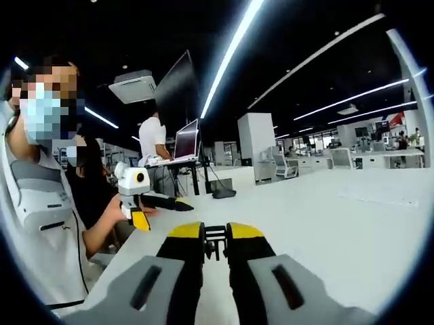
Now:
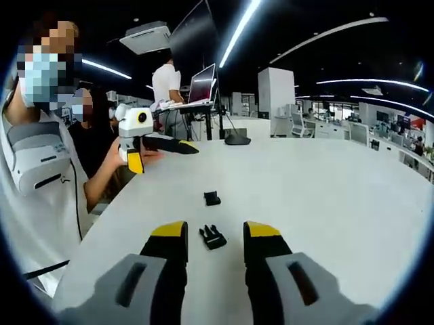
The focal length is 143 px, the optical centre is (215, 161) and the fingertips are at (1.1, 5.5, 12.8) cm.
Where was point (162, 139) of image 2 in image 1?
[159, 198]
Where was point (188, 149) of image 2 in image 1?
[183, 207]
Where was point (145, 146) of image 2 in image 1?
[143, 203]
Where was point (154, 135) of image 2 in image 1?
[151, 194]
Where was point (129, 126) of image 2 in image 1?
[130, 186]
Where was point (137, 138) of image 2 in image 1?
[136, 196]
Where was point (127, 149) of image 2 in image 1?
[130, 208]
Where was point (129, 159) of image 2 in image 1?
[134, 217]
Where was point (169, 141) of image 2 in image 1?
[166, 199]
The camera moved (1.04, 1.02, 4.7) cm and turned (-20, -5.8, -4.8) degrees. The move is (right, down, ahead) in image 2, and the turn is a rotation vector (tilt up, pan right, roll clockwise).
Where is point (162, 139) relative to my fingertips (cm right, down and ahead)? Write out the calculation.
Same point in image 1: (159, 198)
Lens distortion: too large to triangulate
Depth by eye: about 30.1 cm
Right of the camera: about -11.9 cm
Down from the camera: about -4.8 cm
From the fingertips = (right, down, depth) - fingertips = (-11.9, -4.8, 30.1) - (1.1, 5.5, 12.8) = (-13.0, -10.3, 17.3) cm
Between the fingers? no
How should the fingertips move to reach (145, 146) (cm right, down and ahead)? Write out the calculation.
Same point in image 1: (143, 203)
Lens distortion: too large to triangulate
Depth by eye: about 30.4 cm
Right of the camera: about -16.4 cm
Down from the camera: about -3.4 cm
From the fingertips = (right, down, depth) - fingertips = (-16.4, -3.4, 30.4) - (1.1, 5.5, 12.8) = (-17.5, -8.9, 17.6) cm
Between the fingers? no
